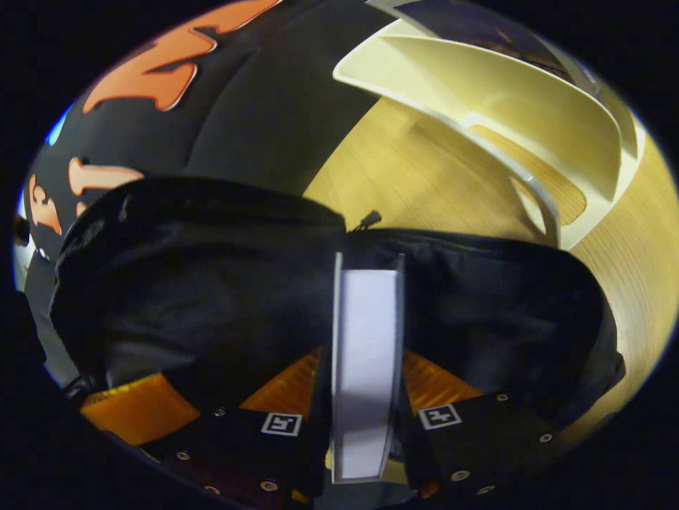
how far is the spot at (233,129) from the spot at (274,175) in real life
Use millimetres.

roughly 165 mm

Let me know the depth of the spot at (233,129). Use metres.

It's 0.340 m away.

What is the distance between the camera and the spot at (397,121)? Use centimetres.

About 33.2 cm.

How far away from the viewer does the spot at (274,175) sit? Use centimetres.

It's roughly 48.4 cm from the lens.

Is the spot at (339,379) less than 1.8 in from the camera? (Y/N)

N.

